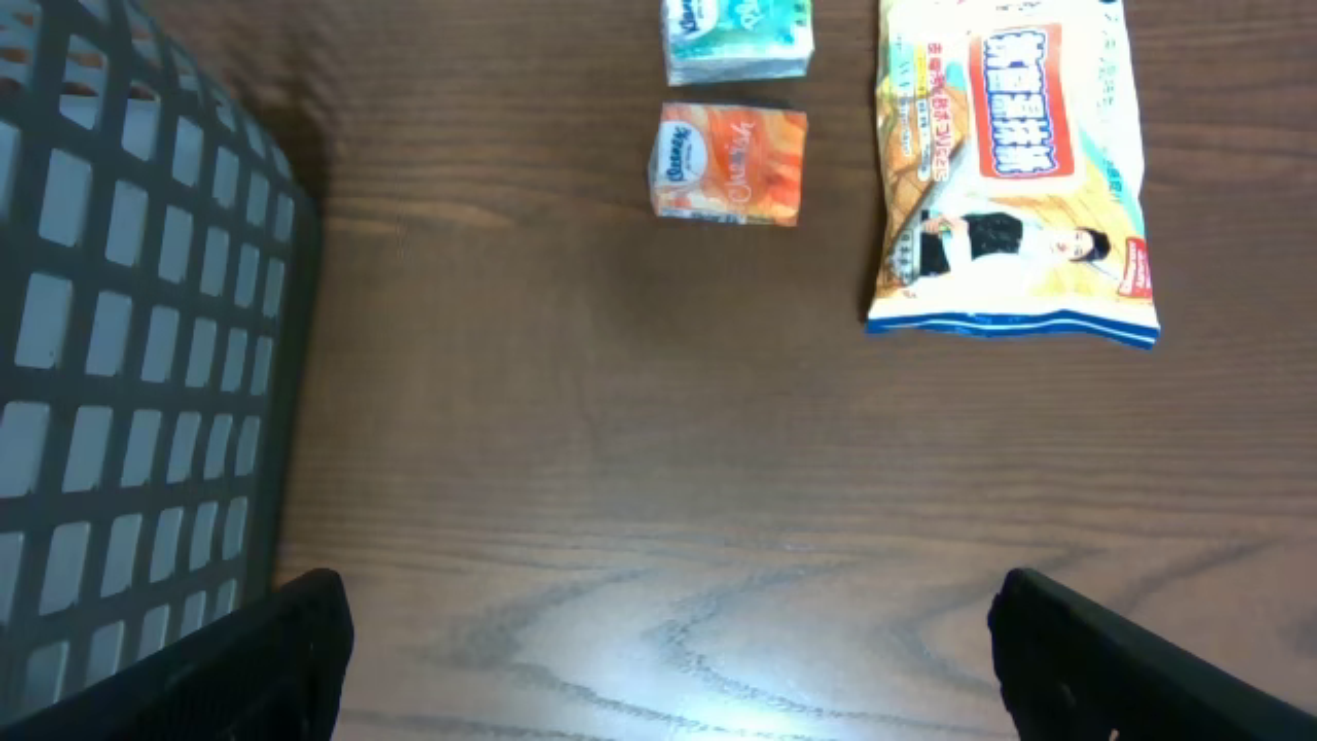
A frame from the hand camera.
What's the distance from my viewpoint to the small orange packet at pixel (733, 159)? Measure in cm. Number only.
32.7
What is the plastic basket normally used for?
It is used for holding and carrying things.
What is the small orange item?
It is a small Kleenex tissue packet.
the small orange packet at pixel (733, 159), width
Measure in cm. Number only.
7.3
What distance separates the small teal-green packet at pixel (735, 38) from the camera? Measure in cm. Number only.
33.3
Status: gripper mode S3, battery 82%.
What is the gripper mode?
S3
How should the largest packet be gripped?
Gently, without crushing it.
